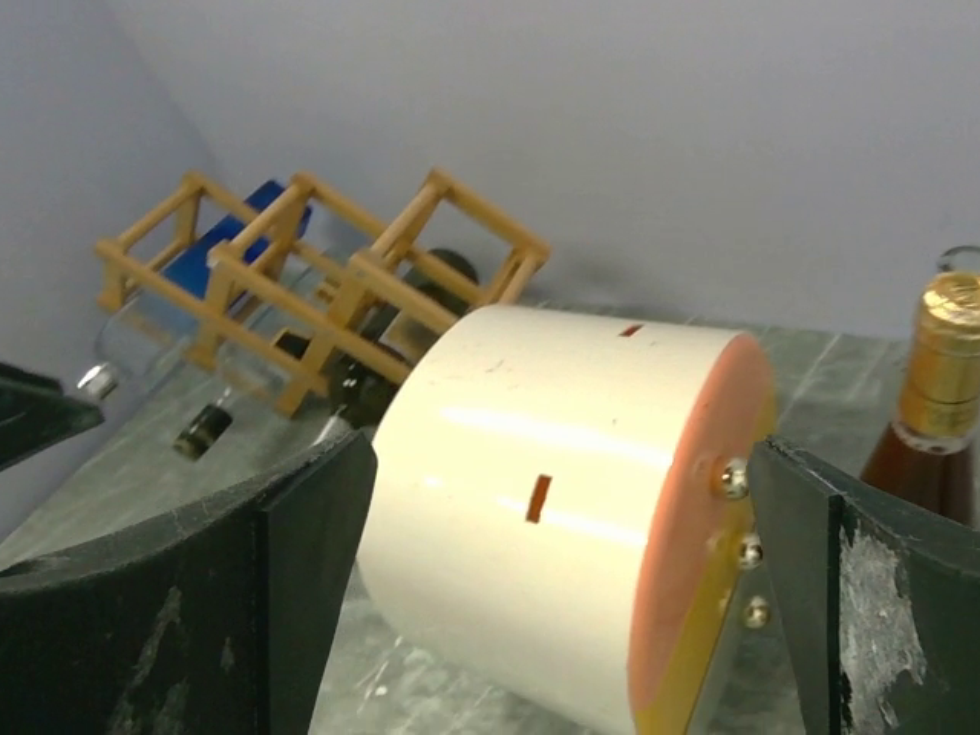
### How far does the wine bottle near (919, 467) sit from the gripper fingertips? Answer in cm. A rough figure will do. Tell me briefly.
Close to 19 centimeters.

